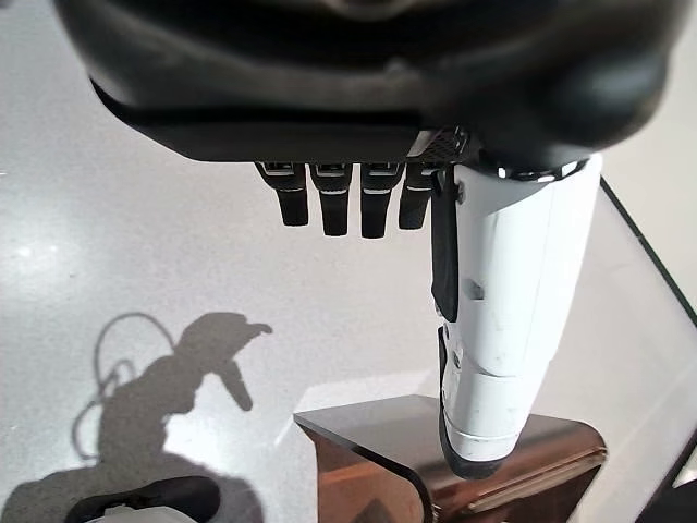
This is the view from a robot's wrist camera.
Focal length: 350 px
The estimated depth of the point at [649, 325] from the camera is 122.1 cm.
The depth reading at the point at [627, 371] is 105.8 cm.
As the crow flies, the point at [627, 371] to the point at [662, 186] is 76.1 cm.
